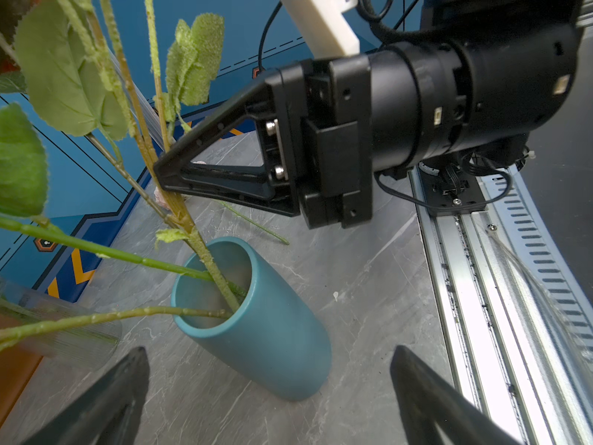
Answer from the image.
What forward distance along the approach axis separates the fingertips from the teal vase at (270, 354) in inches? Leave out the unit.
2.7
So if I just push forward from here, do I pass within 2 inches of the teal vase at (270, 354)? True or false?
False.
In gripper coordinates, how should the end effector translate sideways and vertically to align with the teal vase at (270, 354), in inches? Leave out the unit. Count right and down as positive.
[0.1, 3.5]
